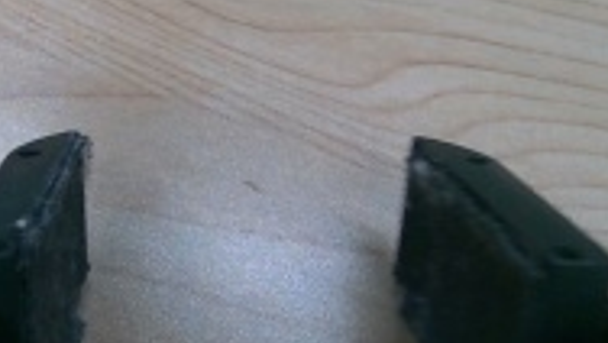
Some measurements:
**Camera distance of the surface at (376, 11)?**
About 13.9cm

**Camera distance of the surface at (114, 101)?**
About 12.0cm

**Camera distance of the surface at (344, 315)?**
About 10.8cm

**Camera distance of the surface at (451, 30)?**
About 13.9cm

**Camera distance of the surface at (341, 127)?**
About 12.5cm

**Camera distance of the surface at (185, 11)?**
About 13.3cm

